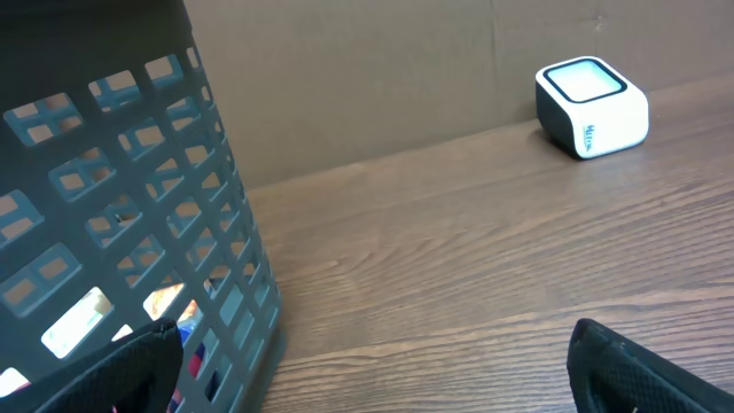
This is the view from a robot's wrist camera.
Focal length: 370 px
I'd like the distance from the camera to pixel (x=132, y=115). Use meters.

I'd say 0.167 metres.

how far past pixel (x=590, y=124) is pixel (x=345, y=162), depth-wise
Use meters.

That's about 0.229 metres.

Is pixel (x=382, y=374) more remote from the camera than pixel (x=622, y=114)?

Nope.

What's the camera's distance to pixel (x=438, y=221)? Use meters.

Maybe 0.428 metres.

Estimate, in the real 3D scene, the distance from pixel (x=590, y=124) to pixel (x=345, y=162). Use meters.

The distance is about 0.377 metres.

